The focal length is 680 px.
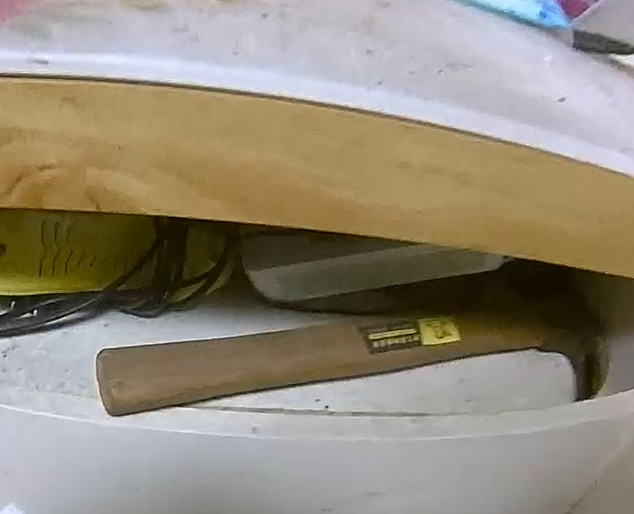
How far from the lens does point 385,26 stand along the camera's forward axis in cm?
29.3

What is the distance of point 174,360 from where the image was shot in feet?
0.978

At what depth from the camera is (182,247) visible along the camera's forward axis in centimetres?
32.9

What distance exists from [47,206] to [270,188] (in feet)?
0.241

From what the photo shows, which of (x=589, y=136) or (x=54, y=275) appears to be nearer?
(x=589, y=136)

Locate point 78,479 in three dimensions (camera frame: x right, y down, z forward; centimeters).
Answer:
(-11.1, 10.5, 29.3)

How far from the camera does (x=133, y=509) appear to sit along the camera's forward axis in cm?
31.5

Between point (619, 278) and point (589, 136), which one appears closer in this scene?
point (589, 136)

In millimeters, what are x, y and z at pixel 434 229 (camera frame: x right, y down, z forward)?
(44, -11, 252)

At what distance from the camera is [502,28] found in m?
0.378

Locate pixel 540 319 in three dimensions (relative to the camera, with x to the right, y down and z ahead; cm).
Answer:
(14.3, 3.4, 41.4)

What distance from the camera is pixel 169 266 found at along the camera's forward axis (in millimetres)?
326

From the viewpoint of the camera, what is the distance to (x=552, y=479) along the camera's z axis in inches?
15.13

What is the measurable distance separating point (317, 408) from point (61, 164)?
18.3 cm

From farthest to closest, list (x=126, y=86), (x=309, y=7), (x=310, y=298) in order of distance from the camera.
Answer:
(x=310, y=298) → (x=309, y=7) → (x=126, y=86)

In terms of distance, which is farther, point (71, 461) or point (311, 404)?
point (311, 404)

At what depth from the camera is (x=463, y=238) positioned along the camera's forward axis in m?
0.257

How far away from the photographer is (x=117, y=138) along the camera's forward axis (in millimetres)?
201

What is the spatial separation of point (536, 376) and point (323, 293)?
0.471ft

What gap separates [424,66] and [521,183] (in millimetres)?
56

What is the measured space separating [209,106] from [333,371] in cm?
16.9

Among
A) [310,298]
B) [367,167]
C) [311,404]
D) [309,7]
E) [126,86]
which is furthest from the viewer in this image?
[310,298]

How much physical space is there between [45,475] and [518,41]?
1.113 feet
